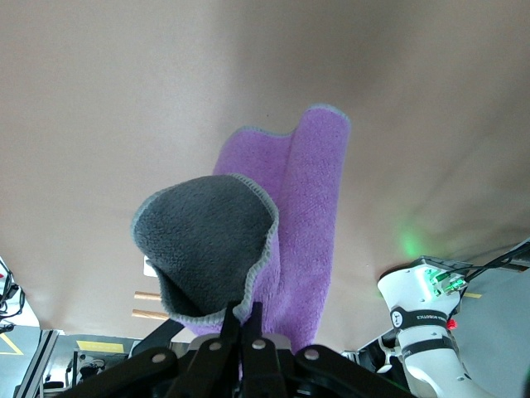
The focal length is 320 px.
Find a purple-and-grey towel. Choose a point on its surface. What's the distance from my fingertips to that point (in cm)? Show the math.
Where the fingertips would meet: at (245, 317), depth ≈ 16.4 cm
Purple-and-grey towel: at (243, 234), depth ≈ 21.0 cm
Forward = object depth - fingertip depth = 21.0 - 16.4 = 4.6 cm
Right of the fingertips ≈ -0.4 cm
Down from the fingertips ≈ -3.8 cm
Total distance = √(forward² + right² + down²) = √(4.6² + (-0.4)² + (-3.8)²) = 6.0 cm
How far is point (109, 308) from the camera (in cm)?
99.0
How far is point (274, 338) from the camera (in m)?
0.135
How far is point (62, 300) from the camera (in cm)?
95.4
